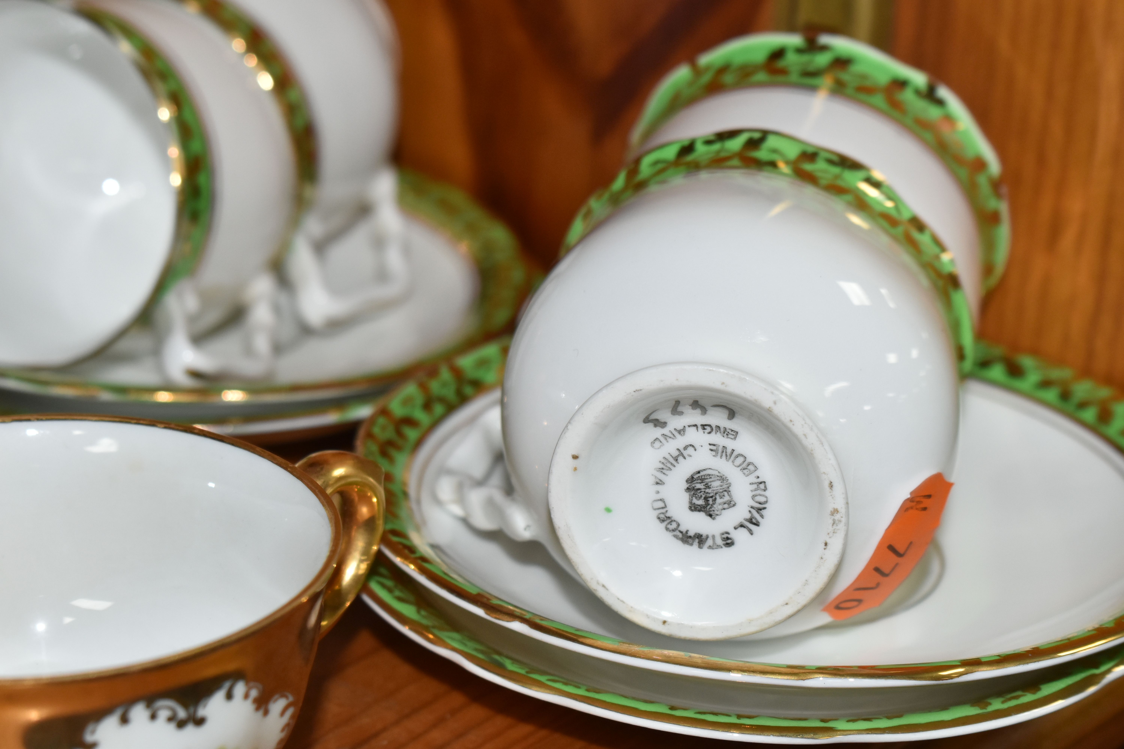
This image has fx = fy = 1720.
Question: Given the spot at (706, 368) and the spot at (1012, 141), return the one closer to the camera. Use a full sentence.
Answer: Of the spot at (706, 368) and the spot at (1012, 141), the lower depth value goes to the spot at (706, 368).

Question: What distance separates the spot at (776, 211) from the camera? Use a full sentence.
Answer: The depth of the spot at (776, 211) is 32.1 cm.

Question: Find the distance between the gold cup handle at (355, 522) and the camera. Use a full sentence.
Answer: Seen from the camera, the gold cup handle at (355, 522) lies at a depth of 31.2 cm.

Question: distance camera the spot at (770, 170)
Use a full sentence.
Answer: Looking through the camera, the spot at (770, 170) is about 34.1 cm away.

